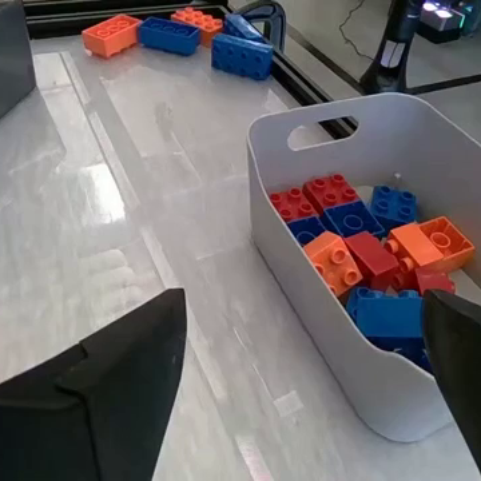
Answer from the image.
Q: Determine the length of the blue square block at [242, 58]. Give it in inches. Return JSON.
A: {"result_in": 2.5}
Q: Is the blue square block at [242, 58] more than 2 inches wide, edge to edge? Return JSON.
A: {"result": false}
